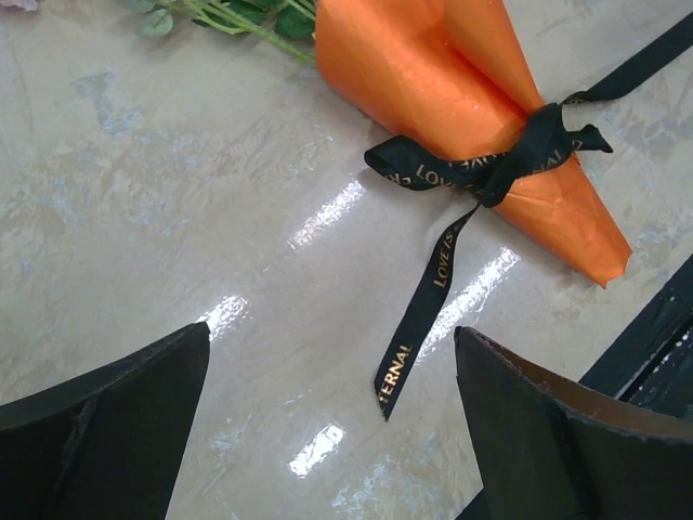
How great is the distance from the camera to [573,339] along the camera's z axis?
0.357 metres

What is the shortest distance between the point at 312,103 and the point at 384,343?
0.679 ft

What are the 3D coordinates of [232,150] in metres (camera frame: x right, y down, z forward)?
(-0.098, -0.092, 0.342)

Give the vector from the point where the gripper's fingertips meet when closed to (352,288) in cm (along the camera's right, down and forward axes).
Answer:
(0.7, -0.4, 19.4)

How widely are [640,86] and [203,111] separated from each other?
0.386 meters

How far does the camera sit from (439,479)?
0.338 metres

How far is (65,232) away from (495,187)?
33.1 cm

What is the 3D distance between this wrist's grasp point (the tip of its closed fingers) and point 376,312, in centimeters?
19.7

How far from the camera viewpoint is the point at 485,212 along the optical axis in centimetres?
35.7

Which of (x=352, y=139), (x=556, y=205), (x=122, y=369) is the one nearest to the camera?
(x=122, y=369)

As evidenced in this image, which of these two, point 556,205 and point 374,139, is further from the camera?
point 374,139

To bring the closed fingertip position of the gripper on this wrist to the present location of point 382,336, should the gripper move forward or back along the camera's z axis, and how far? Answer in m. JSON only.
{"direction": "forward", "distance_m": 0.194}

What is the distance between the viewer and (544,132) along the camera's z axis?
11.25 inches

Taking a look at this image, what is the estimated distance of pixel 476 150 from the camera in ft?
0.988

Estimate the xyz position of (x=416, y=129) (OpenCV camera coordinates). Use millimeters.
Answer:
(45, -96, 303)

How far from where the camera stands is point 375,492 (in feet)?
1.089

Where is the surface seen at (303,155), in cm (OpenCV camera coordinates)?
(-4.1, -8.9, 34.6)

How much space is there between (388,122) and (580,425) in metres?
0.282

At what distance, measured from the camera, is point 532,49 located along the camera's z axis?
372 millimetres

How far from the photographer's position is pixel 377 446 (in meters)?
0.335

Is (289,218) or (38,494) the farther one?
(289,218)

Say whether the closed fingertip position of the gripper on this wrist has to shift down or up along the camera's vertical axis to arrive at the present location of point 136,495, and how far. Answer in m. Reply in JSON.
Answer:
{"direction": "down", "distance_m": 0.030}

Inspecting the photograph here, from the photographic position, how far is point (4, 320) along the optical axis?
31.9 centimetres

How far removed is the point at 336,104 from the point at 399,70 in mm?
82

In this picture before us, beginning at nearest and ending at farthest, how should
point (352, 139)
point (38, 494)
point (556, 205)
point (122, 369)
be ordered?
point (38, 494) < point (122, 369) < point (556, 205) < point (352, 139)

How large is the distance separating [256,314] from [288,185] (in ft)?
0.351

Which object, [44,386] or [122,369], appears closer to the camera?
[122,369]
